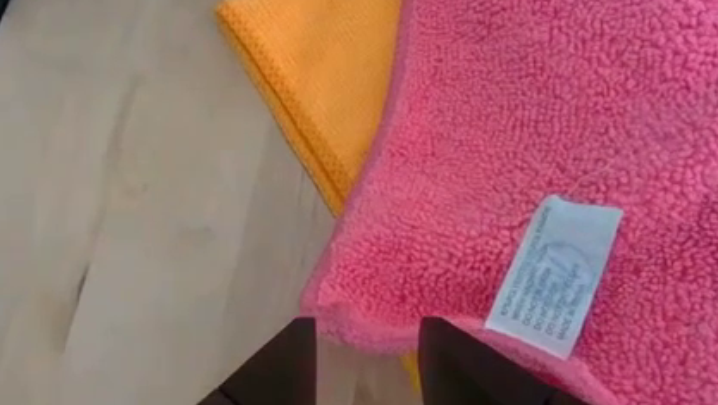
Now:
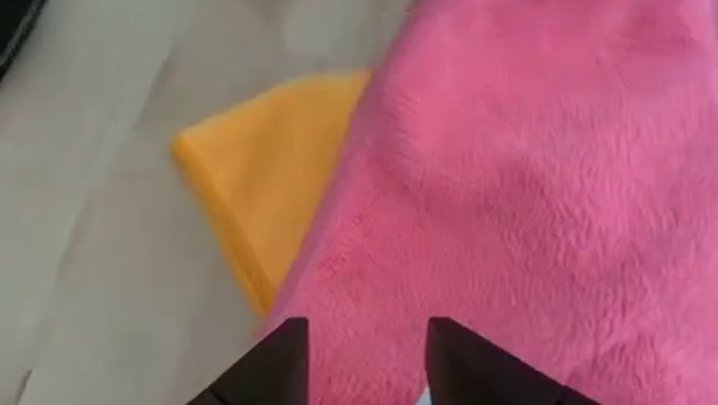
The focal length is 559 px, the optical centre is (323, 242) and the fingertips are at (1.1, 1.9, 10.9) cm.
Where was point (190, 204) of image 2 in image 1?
[241, 75]
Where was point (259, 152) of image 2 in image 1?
[314, 7]
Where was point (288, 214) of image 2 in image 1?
[352, 75]
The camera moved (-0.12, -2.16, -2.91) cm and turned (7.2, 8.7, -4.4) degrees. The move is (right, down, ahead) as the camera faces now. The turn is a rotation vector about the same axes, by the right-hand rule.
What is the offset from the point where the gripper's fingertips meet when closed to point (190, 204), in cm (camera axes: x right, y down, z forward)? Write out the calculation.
In image 1: (241, 75)
Lens distortion: small
Corrected for the turn = (241, 75) rotated by (-7.2, -8.7, 4.4) degrees = (166, 136)
Shift in y = 136 - 204 = -68 px
Pixels from centre = 136 - 242 = -106 px
Depth = (focal length * move down - pixels from centre * move ahead) / shift = (559 * (-2.16) - (-106) * (-2.91)) / (-68) = (-1207.44 - 308.46) / (-68) = -1515.9 / (-68) = 22.3 cm
Right of the camera = (x - centre x) * depth / focal length = (190 - 323) * 22.3 / 559 = -5.3 cm
Down from the camera = (y - centre y) * depth / focal length = (204 - 242) * 22.3 / 559 = -1.5 cm
From the fingertips = (right, down, depth) - fingertips = (-5.3, -1.5, 22.3) - (1.1, 1.9, 10.9) = (-6.4, -3.4, 11.4) cm
Would the fingertips close on that exact spot? no
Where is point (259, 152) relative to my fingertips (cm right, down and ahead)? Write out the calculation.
In image 1: (314, 7)
Lens distortion: small
Corrected for the turn = (314, 7) rotated by (-7.2, -8.7, 4.4) degrees = (245, 81)
Shift in y = 81 - 152 = -71 px
Pixels from centre = 81 - 242 = -161 px
Depth = (focal length * move down - pixels from centre * move ahead) / shift = (559 * (-2.16) - (-161) * (-2.91)) / (-71) = (-1207.44 - 468.51) / (-71) = -1675.95 / (-71) = 23.6 cm
Right of the camera = (x - centre x) * depth / focal length = (259 - 323) * 23.6 / 559 = -2.7 cm
Down from the camera = (y - centre y) * depth / focal length = (152 - 242) * 23.6 / 559 = -3.8 cm
From the fingertips = (right, down, depth) - fingertips = (-2.7, -3.8, 23.6) - (1.1, 1.9, 10.9) = (-3.8, -5.7, 12.7) cm
Would the fingertips close on that exact spot? no
